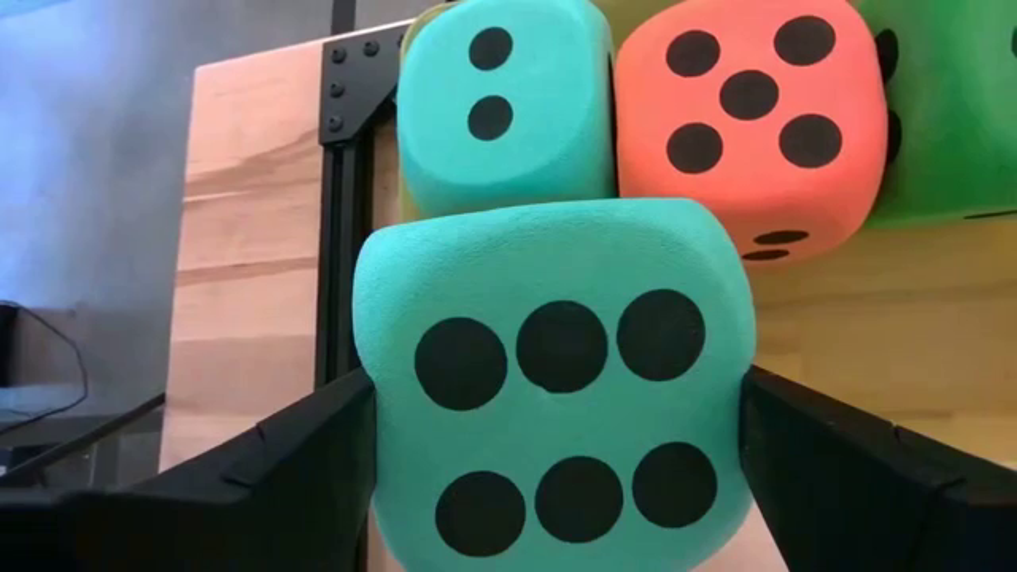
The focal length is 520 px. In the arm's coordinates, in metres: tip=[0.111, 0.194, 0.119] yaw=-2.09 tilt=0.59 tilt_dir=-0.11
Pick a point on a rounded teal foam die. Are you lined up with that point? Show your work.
Rounded teal foam die: at (553, 429)
Spot straight below the gripper: (560, 380)
Error right in the picture ≈ 0.001 m
Error up in the picture ≈ -0.010 m
Picture right, in the arm's axes = (cos(yaw), sin(yaw)) = (cos(-2.09), sin(-2.09)) = (-0.496, -0.868)
Picture up, in the arm's axes = (-sin(yaw), cos(yaw)) = (0.868, -0.496)
Move = error right * picture right + error up * picture up = 0.001 * (-0.496, -0.868) + (-0.010) * (0.868, -0.496) = (-0.009, 0.004) m
Target = tip + move = (0.111, 0.194) + (-0.009, 0.004) = (0.102, 0.198) m
Length of the move = sqrt((-0.009)^2 + 0.004^2) = 0.010 m
Lined up (within 0.02 m)? 0.010 < 0.02, so yes
